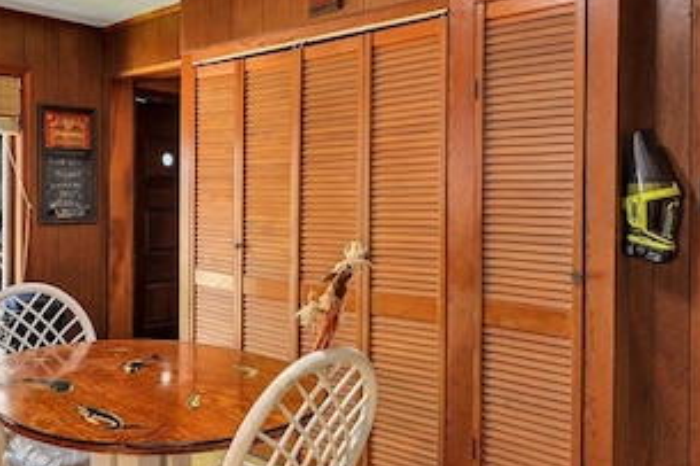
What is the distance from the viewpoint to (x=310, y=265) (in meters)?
3.27

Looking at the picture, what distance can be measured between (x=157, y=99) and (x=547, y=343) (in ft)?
11.1

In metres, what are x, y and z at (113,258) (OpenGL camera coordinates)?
(-1.68, -0.18, -4.60)

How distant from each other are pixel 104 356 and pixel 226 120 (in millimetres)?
1616

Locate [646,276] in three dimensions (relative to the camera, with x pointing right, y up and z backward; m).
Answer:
(0.99, -0.14, -2.67)

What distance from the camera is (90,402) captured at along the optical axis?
5.93 ft

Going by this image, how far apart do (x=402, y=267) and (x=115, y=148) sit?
2.52 meters

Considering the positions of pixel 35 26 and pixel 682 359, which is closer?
pixel 682 359

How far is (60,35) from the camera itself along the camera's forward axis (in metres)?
4.21

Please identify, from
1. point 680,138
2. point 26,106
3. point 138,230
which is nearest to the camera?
point 680,138

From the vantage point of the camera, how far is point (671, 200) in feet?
8.16

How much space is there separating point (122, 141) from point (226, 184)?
1.42 meters

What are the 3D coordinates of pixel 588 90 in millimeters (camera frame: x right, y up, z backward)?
(780, 494, -2527)

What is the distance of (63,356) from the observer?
90.5 inches

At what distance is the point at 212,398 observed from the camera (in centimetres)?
193

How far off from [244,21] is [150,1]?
88 cm

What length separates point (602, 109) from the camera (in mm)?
2500

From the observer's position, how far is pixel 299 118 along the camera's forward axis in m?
3.24

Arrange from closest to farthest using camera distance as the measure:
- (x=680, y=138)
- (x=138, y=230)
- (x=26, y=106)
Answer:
1. (x=680, y=138)
2. (x=26, y=106)
3. (x=138, y=230)

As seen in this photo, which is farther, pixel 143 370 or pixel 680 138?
pixel 680 138

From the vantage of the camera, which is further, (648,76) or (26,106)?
(26,106)

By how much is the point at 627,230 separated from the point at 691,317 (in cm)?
36

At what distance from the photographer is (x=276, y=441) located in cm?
161
